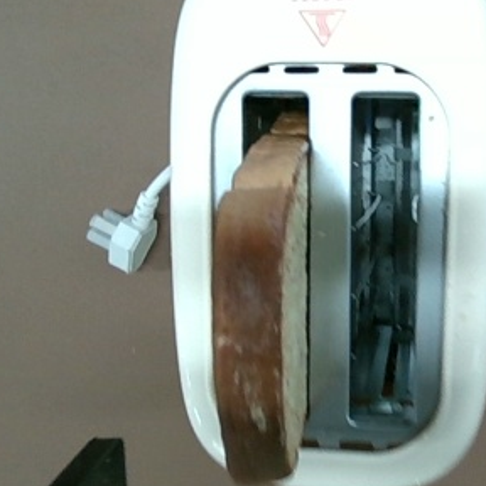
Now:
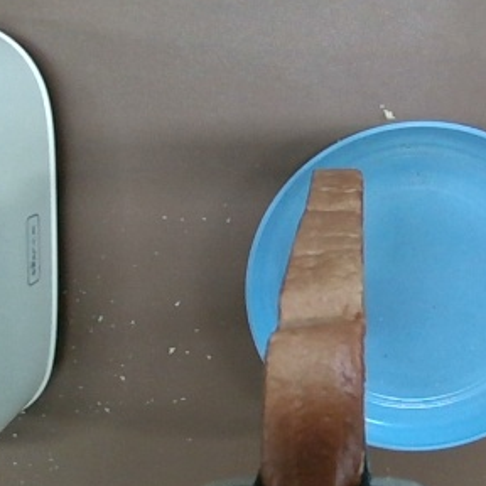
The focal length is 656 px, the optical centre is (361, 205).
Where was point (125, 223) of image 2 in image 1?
out of view
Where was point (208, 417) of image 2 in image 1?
out of view
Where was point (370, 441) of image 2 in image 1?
out of view
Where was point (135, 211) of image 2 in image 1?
out of view
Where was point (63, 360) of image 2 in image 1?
hidden
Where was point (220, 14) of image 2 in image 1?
out of view
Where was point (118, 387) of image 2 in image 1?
out of view
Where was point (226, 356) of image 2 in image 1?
out of view
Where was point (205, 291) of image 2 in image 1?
out of view
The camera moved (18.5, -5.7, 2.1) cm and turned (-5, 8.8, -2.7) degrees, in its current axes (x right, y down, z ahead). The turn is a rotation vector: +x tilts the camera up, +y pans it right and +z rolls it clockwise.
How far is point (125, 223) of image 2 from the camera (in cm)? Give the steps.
Match in image 1: out of view, so can't triangulate
Depth ≈ 38.4 cm
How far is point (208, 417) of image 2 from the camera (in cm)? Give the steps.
Match in image 1: out of view, so can't triangulate
Depth ≈ 41.2 cm
